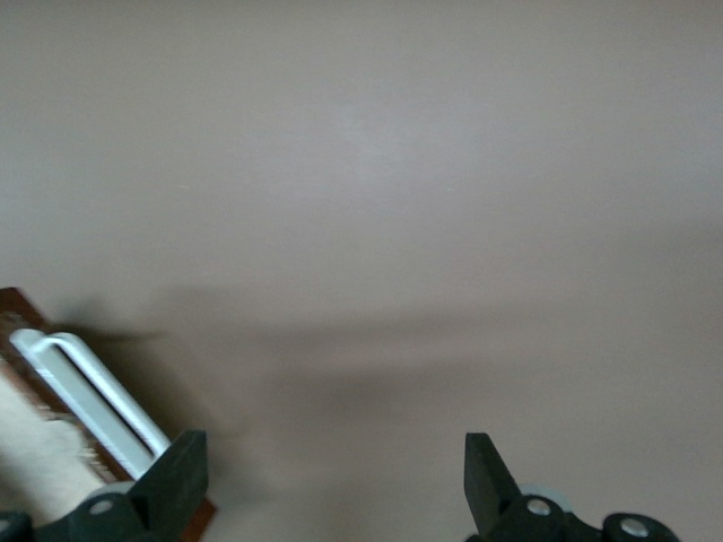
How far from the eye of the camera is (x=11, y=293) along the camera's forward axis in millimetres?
446

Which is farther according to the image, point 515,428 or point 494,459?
point 515,428

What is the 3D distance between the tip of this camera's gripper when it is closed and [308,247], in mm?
397

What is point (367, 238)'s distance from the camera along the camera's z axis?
541mm

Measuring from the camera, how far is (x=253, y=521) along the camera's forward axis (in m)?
0.617

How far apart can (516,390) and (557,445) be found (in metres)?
0.096

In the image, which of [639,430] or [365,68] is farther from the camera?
[639,430]

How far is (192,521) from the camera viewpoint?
44.1cm

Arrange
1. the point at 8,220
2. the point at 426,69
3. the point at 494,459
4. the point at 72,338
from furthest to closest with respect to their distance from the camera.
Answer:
the point at 8,220
the point at 426,69
the point at 72,338
the point at 494,459

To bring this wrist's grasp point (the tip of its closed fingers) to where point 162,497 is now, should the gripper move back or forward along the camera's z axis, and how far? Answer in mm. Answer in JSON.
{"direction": "back", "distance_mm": 50}

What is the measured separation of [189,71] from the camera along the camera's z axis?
0.516 m

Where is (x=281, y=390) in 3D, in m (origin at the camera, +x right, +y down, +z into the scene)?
(-0.110, 0.150, 0.581)

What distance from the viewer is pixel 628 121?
1.649 feet

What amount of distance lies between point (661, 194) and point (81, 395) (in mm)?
665

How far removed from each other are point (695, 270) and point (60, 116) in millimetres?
796

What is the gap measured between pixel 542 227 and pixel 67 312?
2.036 feet

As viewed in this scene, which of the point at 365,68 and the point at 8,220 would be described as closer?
the point at 365,68

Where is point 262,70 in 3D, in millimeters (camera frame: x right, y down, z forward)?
(-120, -243, 512)

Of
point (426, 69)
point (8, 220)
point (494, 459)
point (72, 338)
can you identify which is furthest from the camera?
point (8, 220)

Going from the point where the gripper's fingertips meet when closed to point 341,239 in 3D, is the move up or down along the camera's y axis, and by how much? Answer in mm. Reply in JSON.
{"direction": "up", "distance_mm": 99}

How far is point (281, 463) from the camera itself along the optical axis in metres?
0.600

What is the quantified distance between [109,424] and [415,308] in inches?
13.90

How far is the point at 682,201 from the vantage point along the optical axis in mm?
515

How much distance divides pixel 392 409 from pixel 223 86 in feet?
1.491

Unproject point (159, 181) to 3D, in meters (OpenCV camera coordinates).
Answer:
(-0.254, -0.119, 0.540)

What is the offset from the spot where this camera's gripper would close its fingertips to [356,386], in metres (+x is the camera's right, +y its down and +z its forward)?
(0.001, 0.091, 0.411)

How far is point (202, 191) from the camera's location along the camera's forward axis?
0.540 metres
